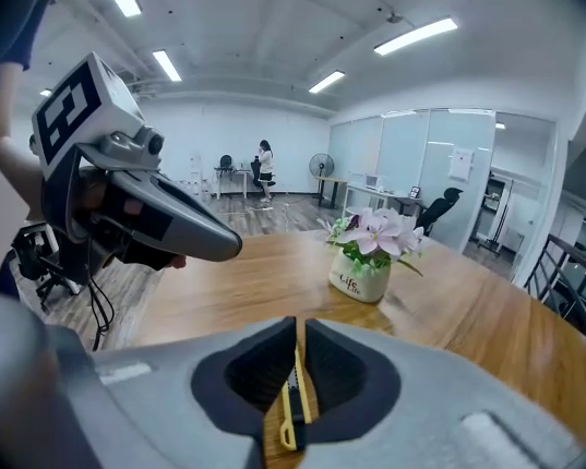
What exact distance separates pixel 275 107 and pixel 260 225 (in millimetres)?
3873

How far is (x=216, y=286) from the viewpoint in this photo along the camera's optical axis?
324 mm

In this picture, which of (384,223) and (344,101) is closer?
(384,223)

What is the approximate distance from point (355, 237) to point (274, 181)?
15.583 feet

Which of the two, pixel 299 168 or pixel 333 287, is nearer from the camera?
pixel 333 287

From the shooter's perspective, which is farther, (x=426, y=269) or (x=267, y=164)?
(x=267, y=164)

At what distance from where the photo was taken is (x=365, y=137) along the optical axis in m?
3.599

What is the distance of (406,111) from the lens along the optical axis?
2.454 metres

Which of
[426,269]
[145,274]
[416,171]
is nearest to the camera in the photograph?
[426,269]

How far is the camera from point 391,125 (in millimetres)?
2861

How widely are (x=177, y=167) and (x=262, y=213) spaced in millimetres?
3035

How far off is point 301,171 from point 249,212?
8.318 ft

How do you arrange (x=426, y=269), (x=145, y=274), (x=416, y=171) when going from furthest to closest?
1. (x=416, y=171)
2. (x=145, y=274)
3. (x=426, y=269)

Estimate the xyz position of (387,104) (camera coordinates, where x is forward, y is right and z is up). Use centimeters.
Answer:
(276.8, 208.2, 291.1)

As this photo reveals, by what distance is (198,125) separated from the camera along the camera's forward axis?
3777 millimetres

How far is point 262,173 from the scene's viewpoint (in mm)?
4308

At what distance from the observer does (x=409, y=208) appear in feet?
8.531

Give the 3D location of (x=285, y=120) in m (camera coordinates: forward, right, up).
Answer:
(4.418, -0.248, 3.461)

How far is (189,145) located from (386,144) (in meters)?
5.071

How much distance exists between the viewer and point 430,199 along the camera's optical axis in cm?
235.1

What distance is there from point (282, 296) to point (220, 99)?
5.561 meters

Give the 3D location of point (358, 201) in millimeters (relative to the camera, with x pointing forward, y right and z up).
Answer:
(3981, 1670, 856)

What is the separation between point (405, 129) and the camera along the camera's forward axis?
2.577 meters
